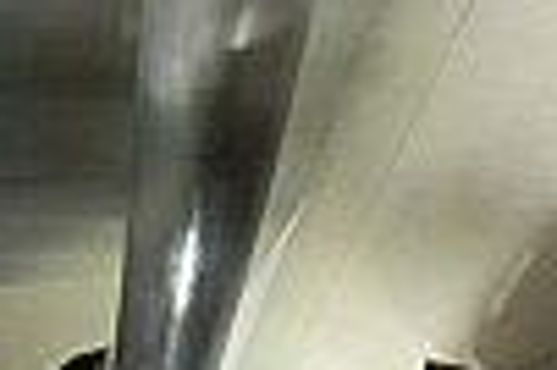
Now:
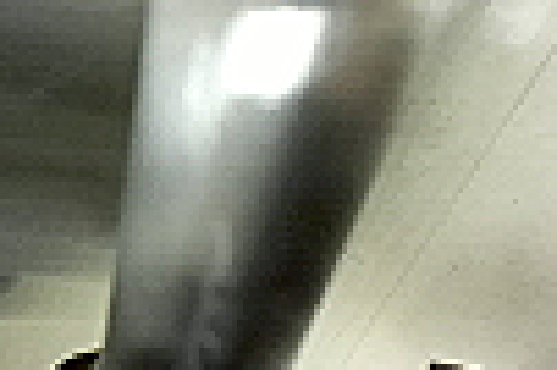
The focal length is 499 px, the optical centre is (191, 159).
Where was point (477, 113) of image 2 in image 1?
[419, 49]
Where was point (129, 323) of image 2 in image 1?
on the gripper
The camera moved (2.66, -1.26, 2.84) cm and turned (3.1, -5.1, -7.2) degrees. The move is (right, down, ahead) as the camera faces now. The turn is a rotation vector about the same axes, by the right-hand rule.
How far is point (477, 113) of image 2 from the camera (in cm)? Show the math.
Match in image 1: (419, 49)
Lens distortion: small
Without the rotation = (419, 49) rotated by (-3.1, 5.1, 7.2) degrees = (484, 106)
Shift in x = 484 − 477 = 7 px, too small to triangulate
Depth by eye ≈ 68.8 cm
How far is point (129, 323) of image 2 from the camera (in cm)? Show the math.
Match in image 1: it moves with the camera, so can't triangulate
Depth by eye ≈ 10.0 cm
